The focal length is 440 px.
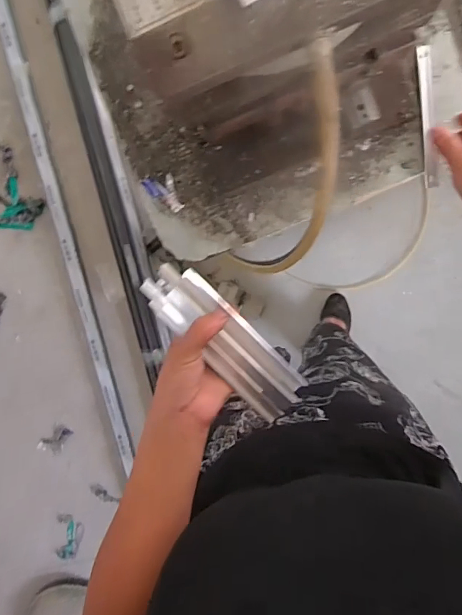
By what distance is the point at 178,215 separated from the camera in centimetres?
57.3

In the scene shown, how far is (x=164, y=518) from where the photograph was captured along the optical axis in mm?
398

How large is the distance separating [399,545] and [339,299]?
1.160 metres

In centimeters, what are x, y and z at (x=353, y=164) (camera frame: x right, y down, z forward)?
(15.1, -17.6, 53.7)

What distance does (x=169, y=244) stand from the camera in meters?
0.583

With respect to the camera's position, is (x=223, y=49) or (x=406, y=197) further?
(x=406, y=197)

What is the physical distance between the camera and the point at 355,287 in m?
1.539

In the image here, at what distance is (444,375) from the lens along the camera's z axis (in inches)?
57.76

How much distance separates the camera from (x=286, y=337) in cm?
141.5

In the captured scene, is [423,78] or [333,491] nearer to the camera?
[333,491]

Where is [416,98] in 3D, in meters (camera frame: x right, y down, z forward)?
(0.220, -0.248, 0.517)

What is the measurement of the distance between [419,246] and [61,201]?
1.174 m

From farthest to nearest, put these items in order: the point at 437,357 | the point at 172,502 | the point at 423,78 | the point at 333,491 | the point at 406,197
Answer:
the point at 437,357 → the point at 406,197 → the point at 423,78 → the point at 172,502 → the point at 333,491

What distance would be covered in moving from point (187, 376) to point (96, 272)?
1163 mm

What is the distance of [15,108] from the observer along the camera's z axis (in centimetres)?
146.2

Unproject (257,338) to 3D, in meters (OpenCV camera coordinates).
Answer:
(0.026, 0.030, 0.425)

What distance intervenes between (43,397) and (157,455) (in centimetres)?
148.5

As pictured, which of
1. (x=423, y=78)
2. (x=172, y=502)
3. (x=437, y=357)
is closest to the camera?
(x=172, y=502)

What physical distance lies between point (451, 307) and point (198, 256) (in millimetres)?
1121

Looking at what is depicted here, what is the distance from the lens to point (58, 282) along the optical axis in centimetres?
159.4

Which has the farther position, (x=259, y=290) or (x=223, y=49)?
(x=259, y=290)

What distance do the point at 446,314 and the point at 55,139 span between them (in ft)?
4.649

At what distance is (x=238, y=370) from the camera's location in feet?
1.429
